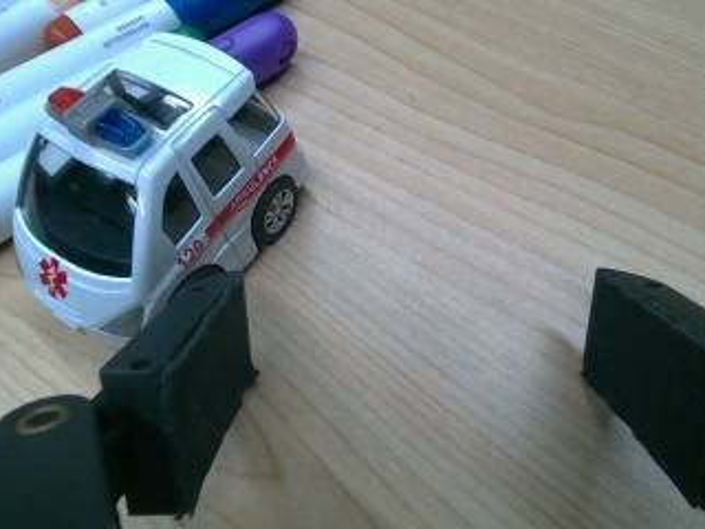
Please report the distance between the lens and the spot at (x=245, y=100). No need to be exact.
approx. 102 millimetres
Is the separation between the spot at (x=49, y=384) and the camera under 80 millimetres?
no
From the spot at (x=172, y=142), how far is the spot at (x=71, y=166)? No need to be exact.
approx. 22 millimetres
